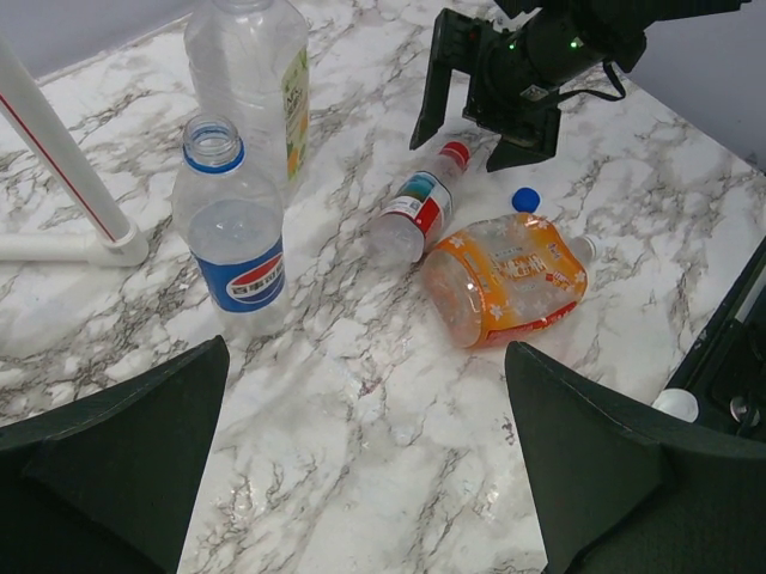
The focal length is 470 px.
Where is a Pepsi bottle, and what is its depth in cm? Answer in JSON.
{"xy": [228, 206], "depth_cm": 25.8}
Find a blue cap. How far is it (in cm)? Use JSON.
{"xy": [524, 200], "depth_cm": 53.4}
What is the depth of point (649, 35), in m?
0.655
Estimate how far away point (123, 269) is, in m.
0.443
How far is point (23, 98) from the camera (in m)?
0.265
